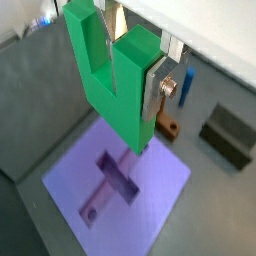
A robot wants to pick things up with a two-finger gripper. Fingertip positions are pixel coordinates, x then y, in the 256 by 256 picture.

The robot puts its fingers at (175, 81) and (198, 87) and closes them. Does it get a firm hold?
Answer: Yes

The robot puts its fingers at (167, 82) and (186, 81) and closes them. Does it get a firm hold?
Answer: No

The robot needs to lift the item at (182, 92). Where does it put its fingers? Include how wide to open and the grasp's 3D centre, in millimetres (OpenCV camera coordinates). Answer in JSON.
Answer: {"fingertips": [[179, 79], [194, 86]], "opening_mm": 41, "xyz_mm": [171, -95, 428]}

